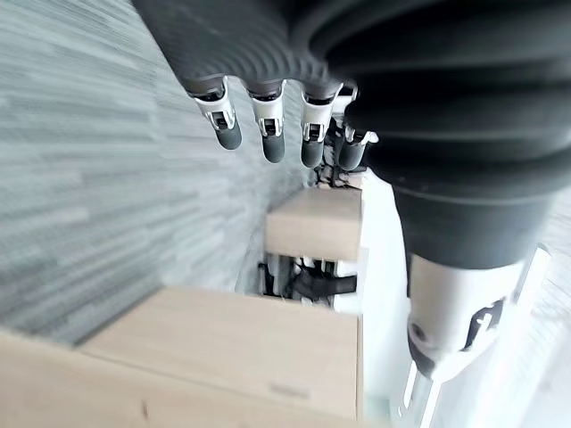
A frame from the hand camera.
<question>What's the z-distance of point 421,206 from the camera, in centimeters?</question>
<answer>5.9</answer>
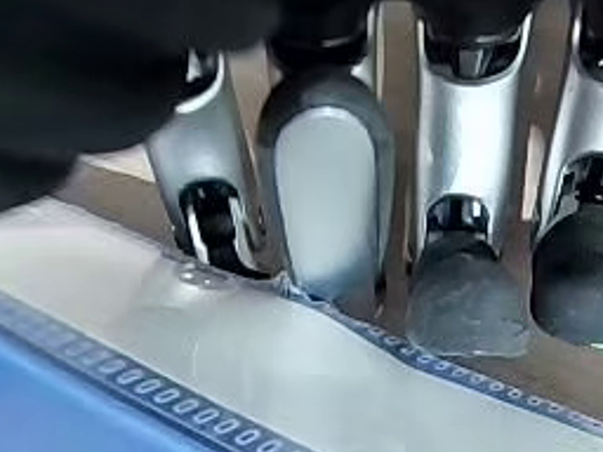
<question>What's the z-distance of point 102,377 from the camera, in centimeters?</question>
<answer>8.7</answer>
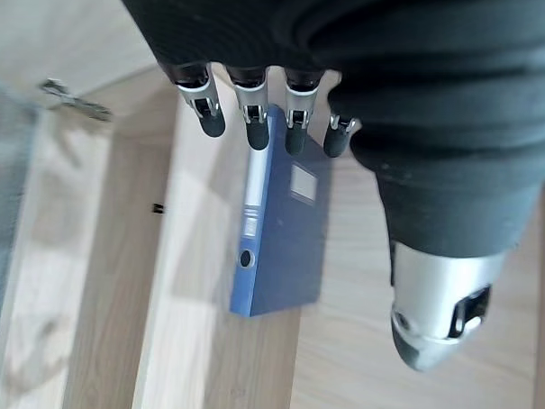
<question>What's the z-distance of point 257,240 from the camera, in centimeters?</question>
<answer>37.1</answer>
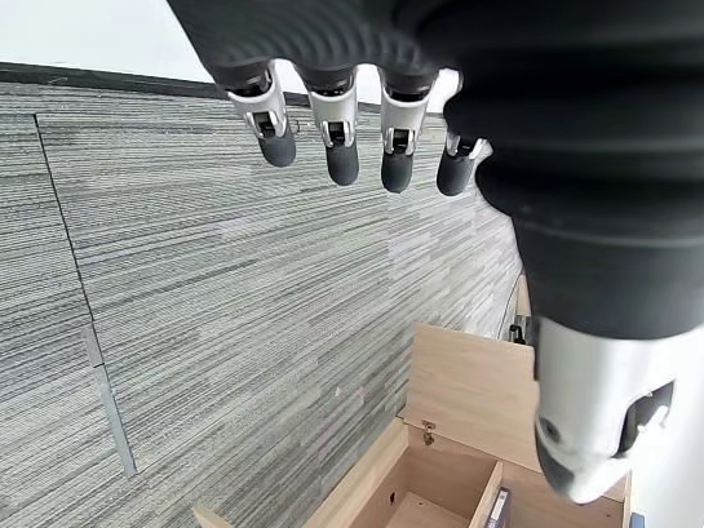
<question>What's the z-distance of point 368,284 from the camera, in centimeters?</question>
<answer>131.4</answer>
